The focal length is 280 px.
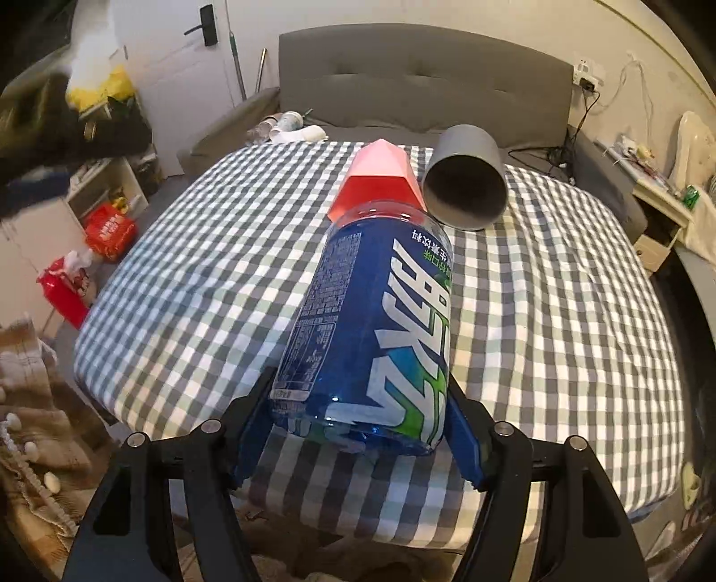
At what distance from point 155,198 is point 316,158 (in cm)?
175.0

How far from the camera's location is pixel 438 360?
0.09m

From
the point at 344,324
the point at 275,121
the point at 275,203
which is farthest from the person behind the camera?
the point at 275,121

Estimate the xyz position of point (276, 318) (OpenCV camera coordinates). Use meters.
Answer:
(-0.052, 0.011, 0.172)

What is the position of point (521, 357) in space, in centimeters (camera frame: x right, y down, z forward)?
(9.9, 3.4, 14.4)

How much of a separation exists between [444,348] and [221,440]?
0.08 m

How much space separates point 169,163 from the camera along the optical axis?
141.2 cm

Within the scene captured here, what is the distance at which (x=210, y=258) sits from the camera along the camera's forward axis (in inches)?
8.36

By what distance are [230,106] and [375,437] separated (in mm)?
1582

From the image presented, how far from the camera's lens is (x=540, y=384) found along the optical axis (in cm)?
13.6

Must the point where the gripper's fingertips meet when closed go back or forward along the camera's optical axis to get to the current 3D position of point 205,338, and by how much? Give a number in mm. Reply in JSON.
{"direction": "forward", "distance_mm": 35}

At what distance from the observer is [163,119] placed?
3.669 feet

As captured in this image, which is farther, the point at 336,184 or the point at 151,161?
the point at 151,161

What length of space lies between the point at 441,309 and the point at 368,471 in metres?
0.09

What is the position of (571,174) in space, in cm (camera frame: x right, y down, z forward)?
(75.4, -44.6, 68.2)

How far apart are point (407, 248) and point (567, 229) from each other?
233 millimetres

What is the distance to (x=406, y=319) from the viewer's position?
93mm

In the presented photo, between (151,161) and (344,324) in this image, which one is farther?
(151,161)

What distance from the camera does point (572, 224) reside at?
0.747 ft

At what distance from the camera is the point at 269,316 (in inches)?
6.82

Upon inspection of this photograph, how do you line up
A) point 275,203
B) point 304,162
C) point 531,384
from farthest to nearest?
point 304,162
point 275,203
point 531,384

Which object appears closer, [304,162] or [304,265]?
[304,265]

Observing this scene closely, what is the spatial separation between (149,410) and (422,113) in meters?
1.09

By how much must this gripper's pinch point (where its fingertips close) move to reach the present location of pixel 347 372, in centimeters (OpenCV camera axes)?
(-0.4, -1.6, -5.1)

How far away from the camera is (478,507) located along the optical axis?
3.86 inches

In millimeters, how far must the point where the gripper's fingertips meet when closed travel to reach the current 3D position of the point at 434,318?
49

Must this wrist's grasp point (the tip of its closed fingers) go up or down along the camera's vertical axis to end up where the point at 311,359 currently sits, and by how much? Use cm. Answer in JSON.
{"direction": "up", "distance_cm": 1.8}
